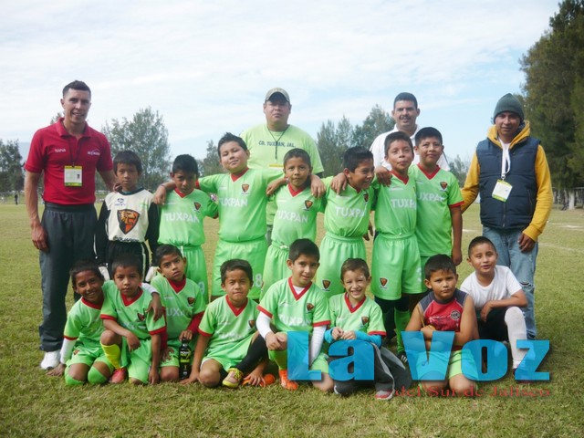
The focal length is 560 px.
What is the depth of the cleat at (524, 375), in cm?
304.0
